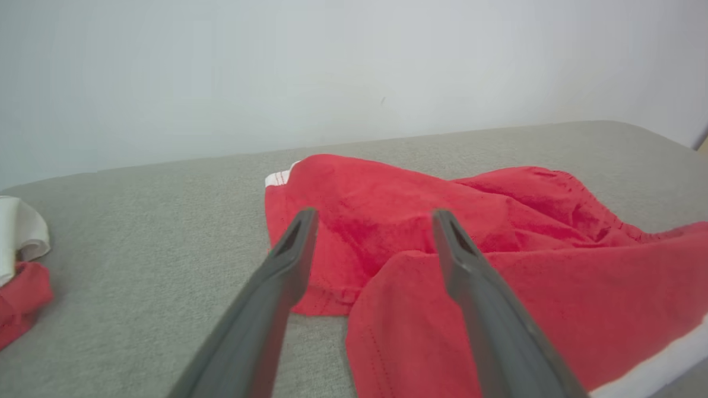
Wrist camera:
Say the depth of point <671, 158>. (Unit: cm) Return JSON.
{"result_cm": 42.3}
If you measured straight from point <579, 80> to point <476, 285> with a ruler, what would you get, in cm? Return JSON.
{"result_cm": 83.0}
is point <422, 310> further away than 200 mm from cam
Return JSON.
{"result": false}
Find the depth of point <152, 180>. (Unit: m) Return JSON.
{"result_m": 0.306}
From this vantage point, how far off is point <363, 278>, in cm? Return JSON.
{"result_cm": 19.2}
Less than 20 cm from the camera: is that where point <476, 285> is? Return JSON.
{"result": true}
